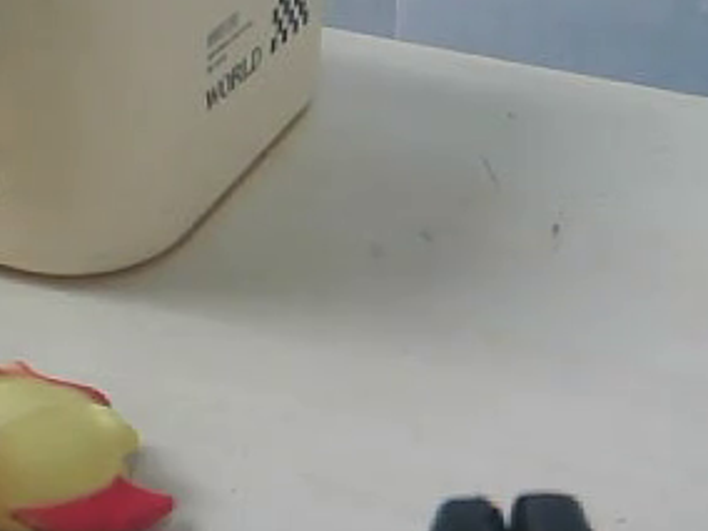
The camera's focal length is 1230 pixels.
Q: I'd like the distance from the camera to the spot at (524, 300). I need it in cm.
A: 47.2 cm
Q: The spot at (95, 31) is it farther from camera than the spot at (362, 163)?
A: no
Q: Give the depth of the spot at (315, 372) relative to the camera. I need it in cm.
A: 43.0 cm
Q: In this picture, how far from the camera is the spot at (8, 469), in cm?
A: 34.1 cm
Q: Estimate the distance from the camera to the spot at (599, 365). I need it in cm.
A: 43.7 cm
Q: Depth to the spot at (41, 382), please. I need it in cm.
A: 37.0 cm
Q: What's the as-the-crow-flies distance from the spot at (8, 469) to the spot at (41, 382), in cm?
A: 3.6 cm
